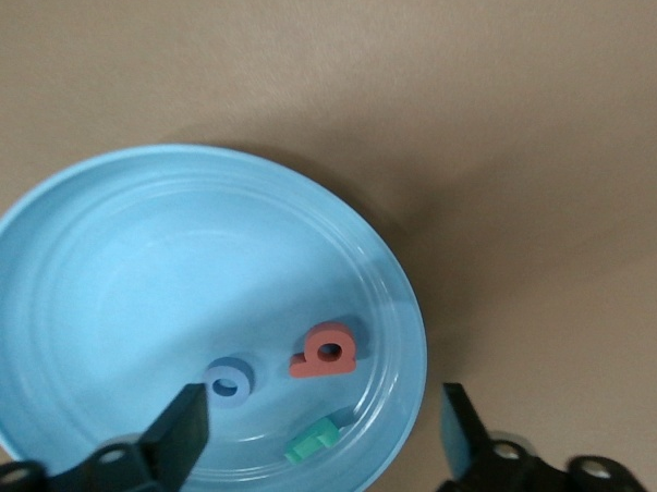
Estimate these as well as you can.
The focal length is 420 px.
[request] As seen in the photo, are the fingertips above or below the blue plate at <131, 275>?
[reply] below
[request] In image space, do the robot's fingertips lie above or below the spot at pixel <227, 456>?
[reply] above
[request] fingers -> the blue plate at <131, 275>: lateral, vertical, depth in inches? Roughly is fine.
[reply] 4 inches left, 2 inches up, 1 inch forward
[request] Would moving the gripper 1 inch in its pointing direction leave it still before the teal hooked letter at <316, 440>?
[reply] yes
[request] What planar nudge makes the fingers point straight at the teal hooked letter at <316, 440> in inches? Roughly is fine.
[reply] 0 inches left, 2 inches down
